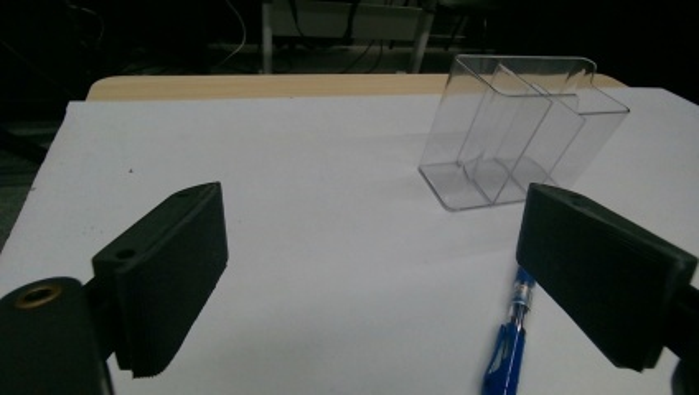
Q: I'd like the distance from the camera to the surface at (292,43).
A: 194.1cm.
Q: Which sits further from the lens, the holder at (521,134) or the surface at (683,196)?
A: The surface at (683,196).
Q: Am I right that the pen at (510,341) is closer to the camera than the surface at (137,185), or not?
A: Yes.
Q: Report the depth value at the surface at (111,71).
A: 143.5cm.
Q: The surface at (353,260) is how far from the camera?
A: 23.3cm.
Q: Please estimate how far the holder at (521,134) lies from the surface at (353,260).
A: 15.7cm.
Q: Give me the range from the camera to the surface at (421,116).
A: 38.9cm.
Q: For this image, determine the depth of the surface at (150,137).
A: 30.1cm.
